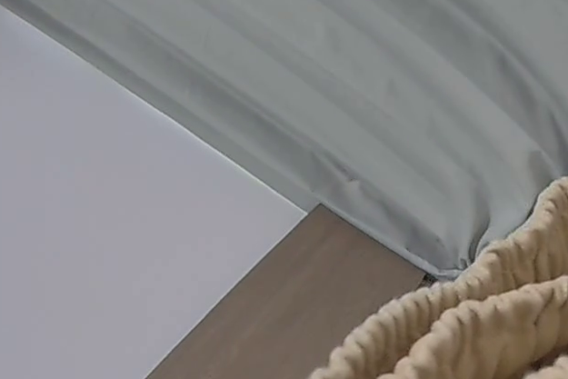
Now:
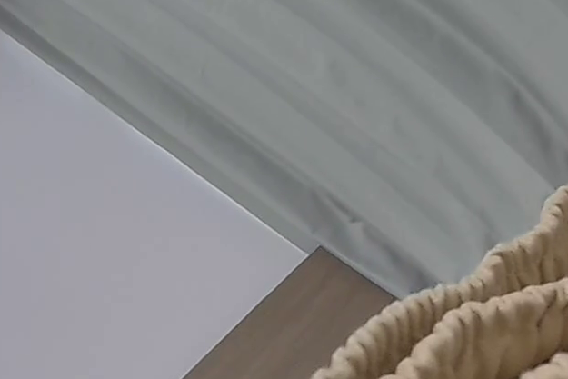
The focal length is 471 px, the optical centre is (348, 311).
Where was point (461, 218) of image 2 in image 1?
[452, 175]
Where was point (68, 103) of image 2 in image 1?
[71, 73]
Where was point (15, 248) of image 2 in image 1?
[30, 210]
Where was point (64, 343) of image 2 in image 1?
[82, 296]
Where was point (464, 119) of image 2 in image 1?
[455, 81]
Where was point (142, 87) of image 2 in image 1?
[145, 56]
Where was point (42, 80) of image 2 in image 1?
[44, 52]
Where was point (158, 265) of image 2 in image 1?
[167, 224]
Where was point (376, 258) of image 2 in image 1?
[373, 214]
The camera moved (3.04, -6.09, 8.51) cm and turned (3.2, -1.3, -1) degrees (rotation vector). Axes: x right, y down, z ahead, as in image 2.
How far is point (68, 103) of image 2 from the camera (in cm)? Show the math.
Same point in image 1: (71, 73)
Lens distortion: too large to triangulate
Depth by eye ~ 138.9 cm
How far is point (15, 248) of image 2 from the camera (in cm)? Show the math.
Same point in image 1: (30, 210)
Lens distortion: too large to triangulate
Depth by eye ~ 105.6 cm
